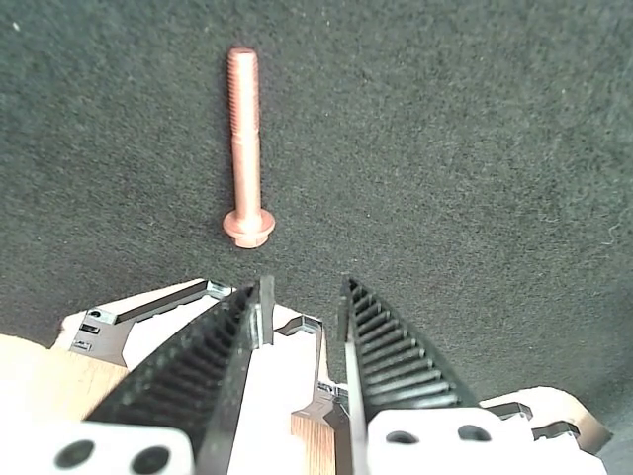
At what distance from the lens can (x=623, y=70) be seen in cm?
14.0

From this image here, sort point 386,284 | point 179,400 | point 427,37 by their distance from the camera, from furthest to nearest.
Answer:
point 386,284 > point 427,37 > point 179,400

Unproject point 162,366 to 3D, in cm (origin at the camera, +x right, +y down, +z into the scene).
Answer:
(-3.0, 2.9, 9.4)

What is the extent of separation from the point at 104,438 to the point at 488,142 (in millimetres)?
144

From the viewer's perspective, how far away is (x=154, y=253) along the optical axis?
204 mm

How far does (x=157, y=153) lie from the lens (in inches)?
6.74

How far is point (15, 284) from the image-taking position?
22.4 centimetres

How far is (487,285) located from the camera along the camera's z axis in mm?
204

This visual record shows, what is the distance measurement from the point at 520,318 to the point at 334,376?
0.340 ft

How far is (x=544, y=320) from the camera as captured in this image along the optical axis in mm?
216

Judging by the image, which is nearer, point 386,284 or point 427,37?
point 427,37

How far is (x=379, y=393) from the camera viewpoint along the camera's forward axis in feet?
0.288

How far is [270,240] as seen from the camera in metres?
0.195

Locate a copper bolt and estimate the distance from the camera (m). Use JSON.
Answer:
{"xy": [244, 148], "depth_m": 0.157}

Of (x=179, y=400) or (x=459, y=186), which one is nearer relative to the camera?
(x=179, y=400)

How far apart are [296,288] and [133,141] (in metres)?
0.096

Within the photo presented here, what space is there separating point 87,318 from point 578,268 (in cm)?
23.7

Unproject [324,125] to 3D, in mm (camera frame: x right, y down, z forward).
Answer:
(6, -37, 159)
